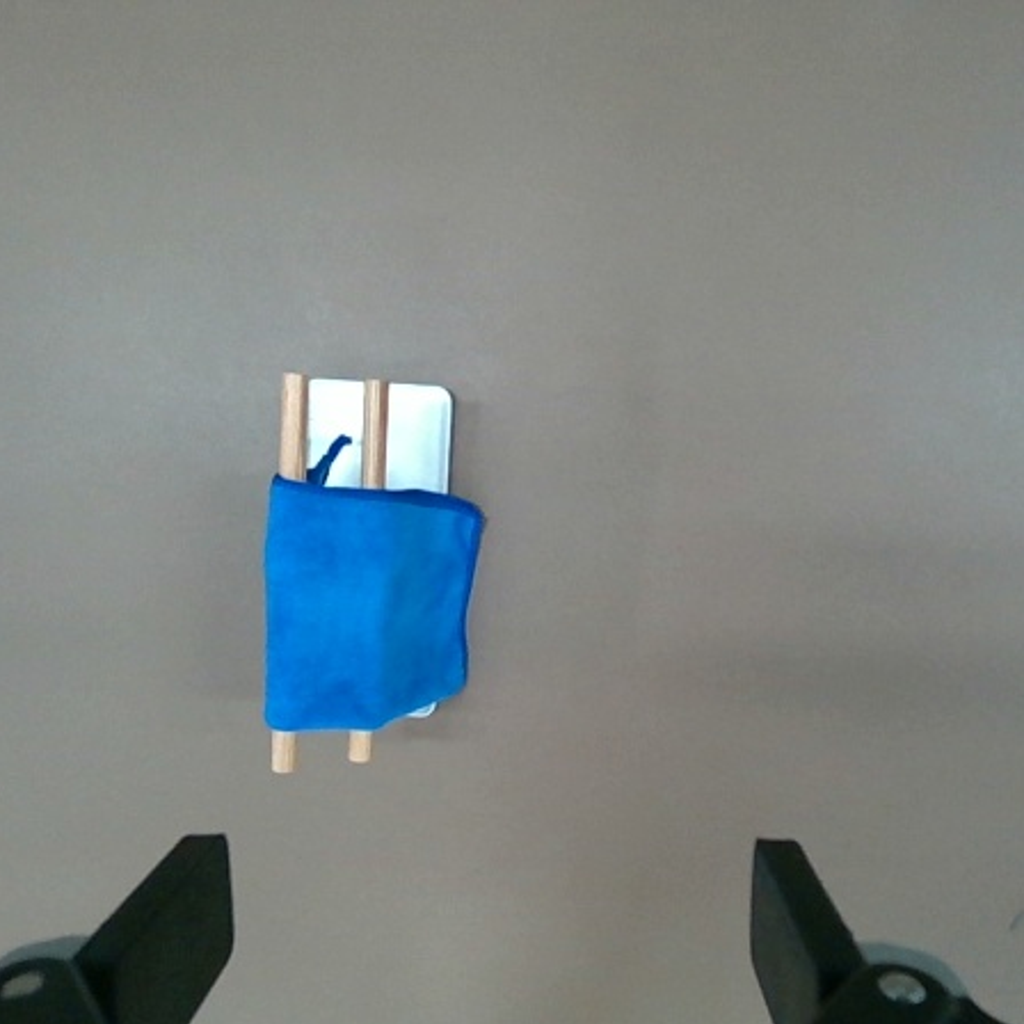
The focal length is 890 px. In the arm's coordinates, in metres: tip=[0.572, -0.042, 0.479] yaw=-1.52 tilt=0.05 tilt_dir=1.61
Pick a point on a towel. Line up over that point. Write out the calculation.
Towel: pixel (369, 570)
Spot straight below the gripper: (568, 585)
Error right in the picture ≈ -0.118 m
Error up in the picture ≈ 0.024 m
Picture right, in the arm's axes = (cos(yaw), sin(yaw)) = (cos(-1.52), sin(-1.52)) = (0.051, -0.999)
Picture up, in the arm's axes = (-sin(yaw), cos(yaw)) = (0.999, 0.051)
Move = error right × picture right + error up × picture up = -0.118 × (0.051, -0.999) + 0.024 × (0.999, 0.051) = (0.018, 0.119) m
Goal = tip + move = (0.572, -0.042) + (0.018, 0.119) = (0.590, 0.077) m
Length of the move = √(0.018² + 0.119²) = 0.120 m
Lined up before moving (within 0.02 m)? 0.120 ≥ 0.02, so no
